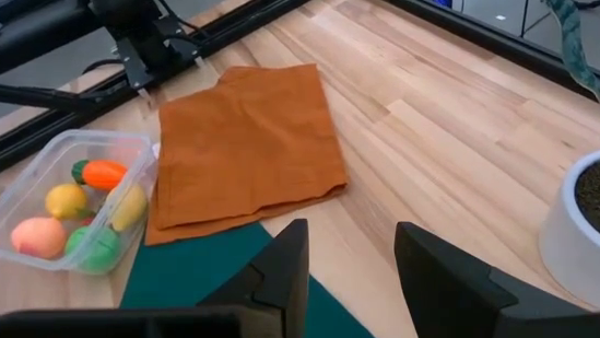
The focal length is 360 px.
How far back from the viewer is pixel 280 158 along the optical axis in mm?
422

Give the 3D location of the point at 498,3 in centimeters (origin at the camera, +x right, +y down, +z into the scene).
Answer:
(105.5, -87.5, 184.7)

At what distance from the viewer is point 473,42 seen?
465 mm

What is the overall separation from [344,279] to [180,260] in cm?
17.4

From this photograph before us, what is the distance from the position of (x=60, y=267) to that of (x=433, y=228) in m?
0.349

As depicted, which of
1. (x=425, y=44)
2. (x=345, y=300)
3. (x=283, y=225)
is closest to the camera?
(x=345, y=300)

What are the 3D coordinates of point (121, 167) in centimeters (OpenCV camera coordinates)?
(-22.6, -0.1, 45.8)

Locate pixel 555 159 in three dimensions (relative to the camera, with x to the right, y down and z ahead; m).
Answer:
(0.246, -0.010, 0.330)

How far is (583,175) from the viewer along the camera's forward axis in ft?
0.781

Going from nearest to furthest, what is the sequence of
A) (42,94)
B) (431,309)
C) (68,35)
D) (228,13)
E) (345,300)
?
(431,309) → (345,300) → (42,94) → (228,13) → (68,35)

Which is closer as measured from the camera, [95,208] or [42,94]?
[95,208]

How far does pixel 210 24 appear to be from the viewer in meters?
0.670

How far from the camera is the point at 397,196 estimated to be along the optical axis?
35.4cm

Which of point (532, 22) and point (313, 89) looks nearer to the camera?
point (313, 89)

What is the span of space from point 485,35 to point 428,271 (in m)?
0.462

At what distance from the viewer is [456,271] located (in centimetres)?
7.1

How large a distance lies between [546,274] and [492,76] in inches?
9.77

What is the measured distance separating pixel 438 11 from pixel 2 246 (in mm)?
622

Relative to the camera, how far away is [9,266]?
0.445 m

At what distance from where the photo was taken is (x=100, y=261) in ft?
1.219

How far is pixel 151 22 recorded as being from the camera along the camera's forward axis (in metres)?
0.583

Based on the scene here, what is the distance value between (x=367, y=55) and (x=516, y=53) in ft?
0.623

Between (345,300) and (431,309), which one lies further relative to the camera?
(345,300)
